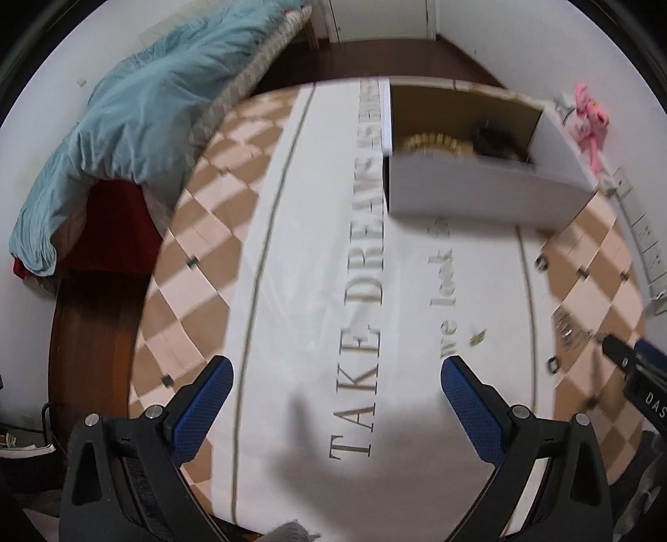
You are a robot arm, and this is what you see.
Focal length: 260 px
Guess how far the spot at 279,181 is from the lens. 243 millimeters
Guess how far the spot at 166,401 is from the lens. 179 millimeters
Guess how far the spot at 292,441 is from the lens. 155 millimeters
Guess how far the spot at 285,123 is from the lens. 287 millimeters
